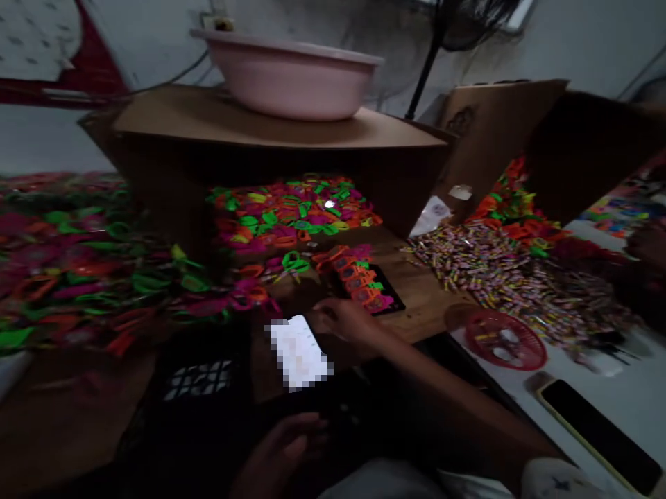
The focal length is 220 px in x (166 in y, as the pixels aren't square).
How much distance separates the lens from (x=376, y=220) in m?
0.75

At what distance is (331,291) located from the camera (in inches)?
19.64

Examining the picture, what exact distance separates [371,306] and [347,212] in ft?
1.58

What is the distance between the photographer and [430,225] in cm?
65.3

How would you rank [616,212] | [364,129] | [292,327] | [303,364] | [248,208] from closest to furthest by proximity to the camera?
[303,364] → [292,327] → [364,129] → [248,208] → [616,212]

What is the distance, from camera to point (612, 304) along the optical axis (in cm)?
49.9

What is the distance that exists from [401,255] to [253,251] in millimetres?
410

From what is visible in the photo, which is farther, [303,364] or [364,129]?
[364,129]

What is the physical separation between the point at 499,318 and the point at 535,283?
0.20 meters

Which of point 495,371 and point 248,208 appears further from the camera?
point 248,208

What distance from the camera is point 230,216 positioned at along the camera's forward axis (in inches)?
24.83

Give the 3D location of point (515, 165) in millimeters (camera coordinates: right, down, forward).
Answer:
(774, -474, 856)

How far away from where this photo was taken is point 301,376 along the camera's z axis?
0.35m

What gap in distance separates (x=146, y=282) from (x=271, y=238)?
0.28 metres

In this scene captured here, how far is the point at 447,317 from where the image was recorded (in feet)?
1.49

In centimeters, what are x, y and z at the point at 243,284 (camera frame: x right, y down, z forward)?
(-18.7, 9.8, 48.2)

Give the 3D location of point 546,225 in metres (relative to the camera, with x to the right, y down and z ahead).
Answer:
(0.734, -0.111, 0.683)

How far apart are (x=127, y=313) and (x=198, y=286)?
11.0 centimetres

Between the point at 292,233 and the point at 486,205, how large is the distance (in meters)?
0.65

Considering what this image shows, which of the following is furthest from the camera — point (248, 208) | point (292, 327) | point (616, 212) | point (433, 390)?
point (616, 212)

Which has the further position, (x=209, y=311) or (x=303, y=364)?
(x=209, y=311)

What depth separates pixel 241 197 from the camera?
2.271ft

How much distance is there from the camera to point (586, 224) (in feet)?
3.04
